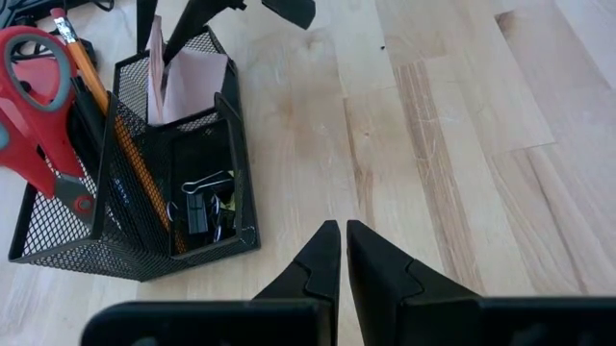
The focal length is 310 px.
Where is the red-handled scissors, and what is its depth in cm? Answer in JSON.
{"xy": [43, 109], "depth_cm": 17.0}
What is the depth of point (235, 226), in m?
0.23
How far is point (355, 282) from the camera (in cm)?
9.1
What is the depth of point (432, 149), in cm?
23.3
